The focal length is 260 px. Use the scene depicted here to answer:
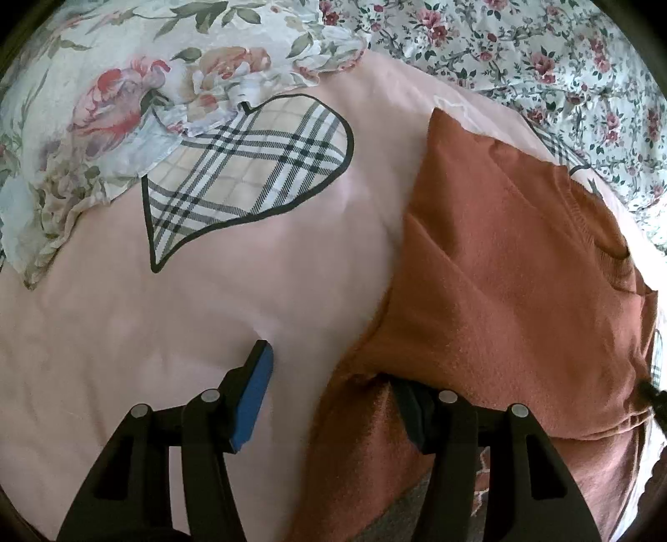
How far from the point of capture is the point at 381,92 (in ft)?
0.636

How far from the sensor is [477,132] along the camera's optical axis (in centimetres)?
19.1

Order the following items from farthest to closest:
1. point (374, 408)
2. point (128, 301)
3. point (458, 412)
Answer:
point (128, 301), point (374, 408), point (458, 412)

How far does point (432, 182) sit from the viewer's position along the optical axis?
147 mm

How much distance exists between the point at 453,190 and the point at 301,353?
13.1cm

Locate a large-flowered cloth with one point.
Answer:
(104, 104)

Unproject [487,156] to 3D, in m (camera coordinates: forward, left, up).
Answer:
(0.163, -0.130, 0.101)

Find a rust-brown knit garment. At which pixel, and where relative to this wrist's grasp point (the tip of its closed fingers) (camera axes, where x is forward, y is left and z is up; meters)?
(500, 259), offset (0.009, -0.112, 0.048)

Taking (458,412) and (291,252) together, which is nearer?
(458,412)

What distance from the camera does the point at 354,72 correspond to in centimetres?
19.9

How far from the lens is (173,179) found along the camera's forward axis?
0.164 meters

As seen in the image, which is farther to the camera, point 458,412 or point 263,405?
point 263,405

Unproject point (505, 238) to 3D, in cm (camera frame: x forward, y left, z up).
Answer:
(14.5, -12.2, 2.9)

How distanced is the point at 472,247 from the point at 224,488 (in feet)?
0.525

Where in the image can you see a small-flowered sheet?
[542,63]

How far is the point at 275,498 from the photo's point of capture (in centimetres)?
9.2

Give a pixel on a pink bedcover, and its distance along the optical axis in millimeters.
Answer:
[167,334], 120 millimeters

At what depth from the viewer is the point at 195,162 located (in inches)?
6.74

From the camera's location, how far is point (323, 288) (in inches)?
5.43

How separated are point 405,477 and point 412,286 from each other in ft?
0.317
